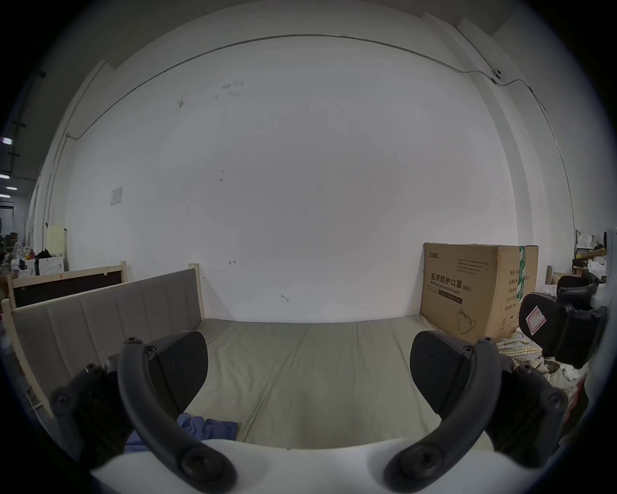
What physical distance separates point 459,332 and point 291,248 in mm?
1048

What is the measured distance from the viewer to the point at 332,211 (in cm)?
105.7

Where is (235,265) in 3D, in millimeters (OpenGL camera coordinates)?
(-458, -110, -1074)

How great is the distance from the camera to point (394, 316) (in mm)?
1072

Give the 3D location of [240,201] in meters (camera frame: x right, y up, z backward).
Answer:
(-0.426, 0.290, -1.062)

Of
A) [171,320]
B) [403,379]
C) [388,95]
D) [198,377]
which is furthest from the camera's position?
[388,95]

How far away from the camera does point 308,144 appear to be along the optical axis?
1047 mm

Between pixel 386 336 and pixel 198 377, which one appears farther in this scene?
pixel 386 336

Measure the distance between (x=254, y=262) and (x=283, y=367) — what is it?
24.98 inches

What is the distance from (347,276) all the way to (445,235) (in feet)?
2.54

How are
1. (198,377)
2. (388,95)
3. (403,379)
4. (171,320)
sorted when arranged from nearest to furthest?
(198,377)
(403,379)
(171,320)
(388,95)

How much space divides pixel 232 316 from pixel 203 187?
880mm

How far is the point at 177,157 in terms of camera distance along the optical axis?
1.06m

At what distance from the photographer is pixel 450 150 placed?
1011mm

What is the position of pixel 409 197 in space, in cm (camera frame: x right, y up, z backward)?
(65.4, 32.5, -104.7)

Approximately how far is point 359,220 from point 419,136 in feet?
2.74

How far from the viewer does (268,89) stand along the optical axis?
1035mm

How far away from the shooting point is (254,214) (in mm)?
1064

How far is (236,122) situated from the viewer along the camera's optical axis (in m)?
1.05

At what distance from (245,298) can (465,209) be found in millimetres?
1697

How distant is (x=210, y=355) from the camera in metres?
0.65

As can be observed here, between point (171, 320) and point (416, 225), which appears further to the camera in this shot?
point (416, 225)

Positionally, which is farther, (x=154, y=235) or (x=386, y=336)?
(x=154, y=235)
